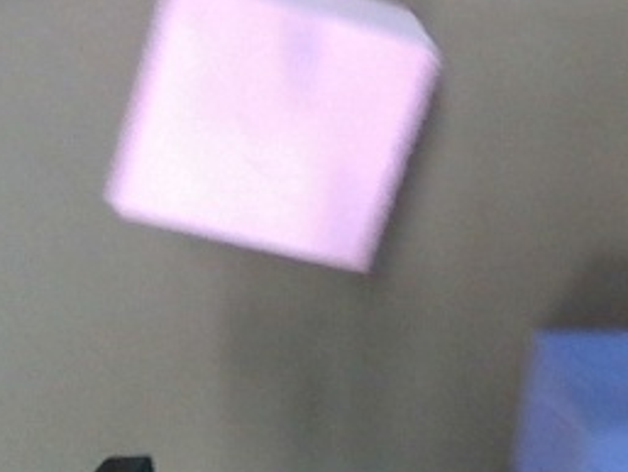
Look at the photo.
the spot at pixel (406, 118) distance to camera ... 23.0 cm
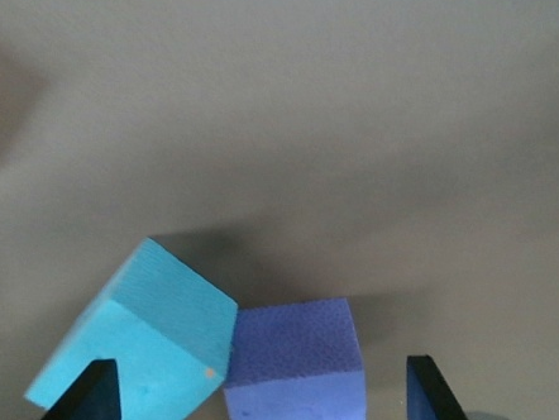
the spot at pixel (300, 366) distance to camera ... 20.7 cm
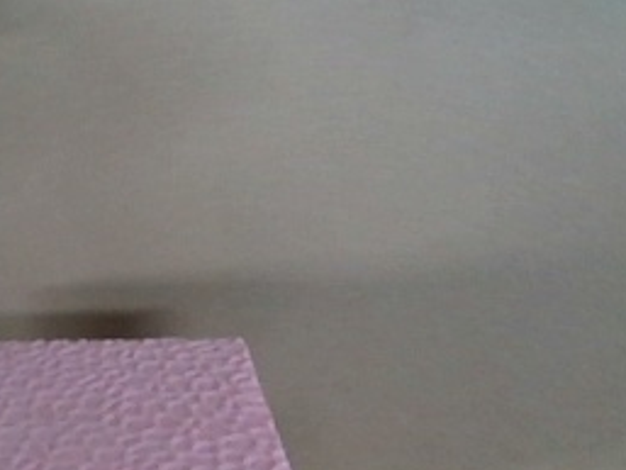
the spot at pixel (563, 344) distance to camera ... 22.0 cm
